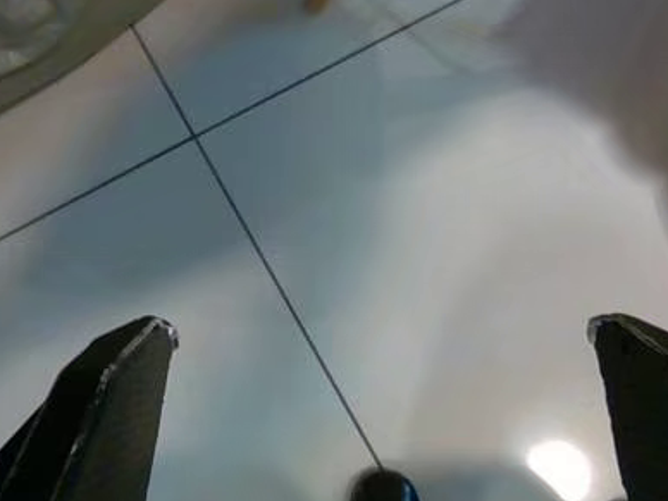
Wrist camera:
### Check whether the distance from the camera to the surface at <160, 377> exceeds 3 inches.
yes

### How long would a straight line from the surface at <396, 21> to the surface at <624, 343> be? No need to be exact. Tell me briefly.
Approximately 30 inches.

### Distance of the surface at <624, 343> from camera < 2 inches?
no

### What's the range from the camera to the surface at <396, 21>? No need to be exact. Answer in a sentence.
It's 32 inches away.

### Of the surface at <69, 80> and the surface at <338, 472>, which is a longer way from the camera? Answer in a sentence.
That's the surface at <69, 80>.

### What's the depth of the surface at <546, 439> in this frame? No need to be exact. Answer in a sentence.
That's 26 inches.

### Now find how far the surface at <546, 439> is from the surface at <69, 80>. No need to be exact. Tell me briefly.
About 25 inches, straight-line.

